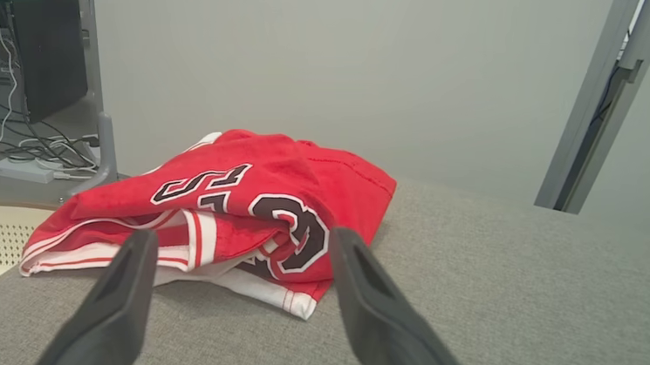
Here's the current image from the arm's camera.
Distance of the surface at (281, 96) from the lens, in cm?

Depth: 85.1 centimetres.

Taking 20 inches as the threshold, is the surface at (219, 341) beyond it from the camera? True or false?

false

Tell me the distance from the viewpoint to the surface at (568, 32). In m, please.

The surface at (568, 32) sits about 0.687 metres away.

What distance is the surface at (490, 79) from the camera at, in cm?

Looks like 73.9 centimetres.

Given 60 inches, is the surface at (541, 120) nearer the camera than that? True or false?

true

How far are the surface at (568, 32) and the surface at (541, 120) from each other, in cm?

Estimated: 13.4 centimetres.

